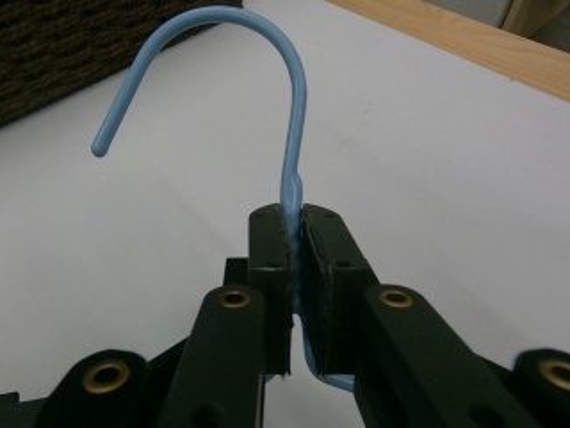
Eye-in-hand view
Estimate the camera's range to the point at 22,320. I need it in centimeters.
Around 17.4 cm.

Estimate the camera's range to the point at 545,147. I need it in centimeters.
Around 23.5 cm.

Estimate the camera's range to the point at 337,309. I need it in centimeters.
Around 7.7 cm.

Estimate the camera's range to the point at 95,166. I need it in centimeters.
Around 23.5 cm.

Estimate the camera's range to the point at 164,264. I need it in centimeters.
Around 19.2 cm.

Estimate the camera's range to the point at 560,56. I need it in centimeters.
Around 32.4 cm.

